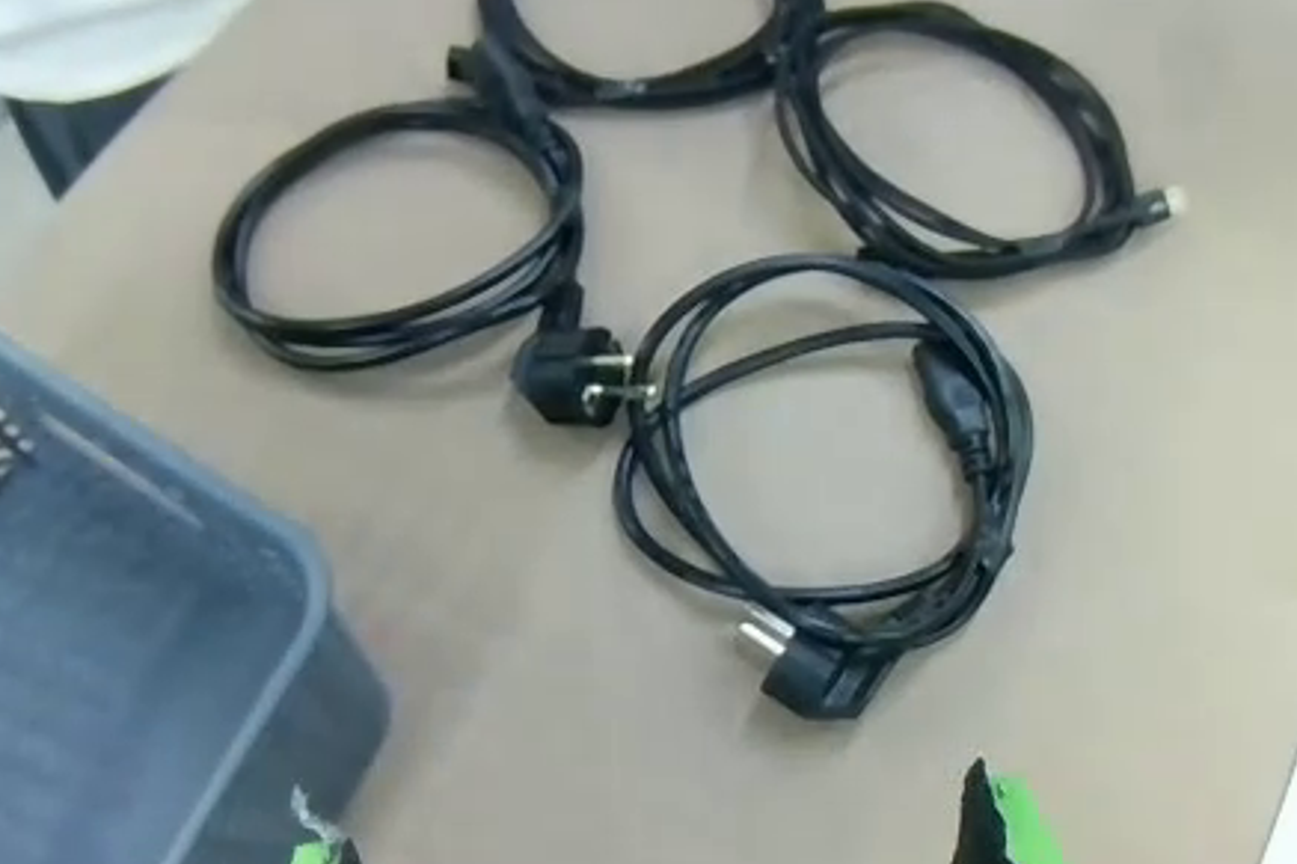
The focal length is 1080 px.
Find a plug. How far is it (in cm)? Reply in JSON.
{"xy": [823, 684], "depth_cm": 35.5}
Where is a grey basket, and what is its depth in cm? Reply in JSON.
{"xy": [46, 678], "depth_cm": 36.1}
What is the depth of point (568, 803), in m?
0.362
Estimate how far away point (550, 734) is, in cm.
37.0
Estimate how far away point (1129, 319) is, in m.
0.438
